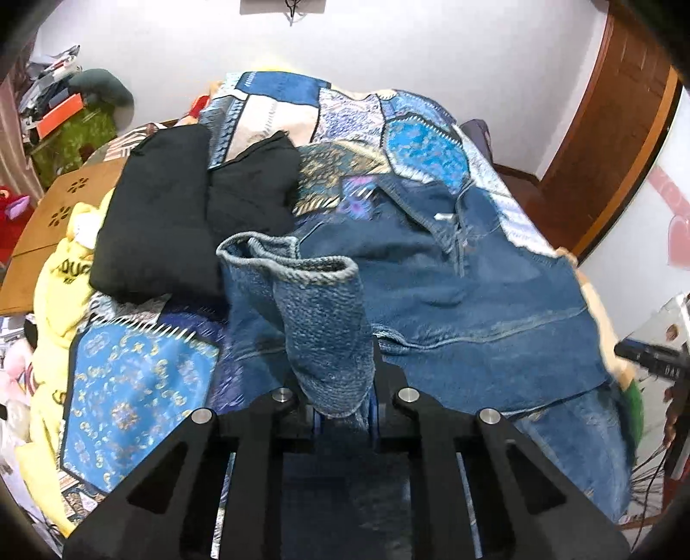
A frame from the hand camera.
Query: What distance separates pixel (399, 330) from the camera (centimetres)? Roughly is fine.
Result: 20 cm.
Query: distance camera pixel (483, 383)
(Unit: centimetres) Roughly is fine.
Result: 17 cm.
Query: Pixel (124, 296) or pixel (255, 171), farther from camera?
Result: Pixel (255, 171).
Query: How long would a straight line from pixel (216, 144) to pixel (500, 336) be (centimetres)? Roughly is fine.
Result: 56 cm.
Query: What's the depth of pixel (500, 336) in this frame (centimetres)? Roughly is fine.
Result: 21 cm.
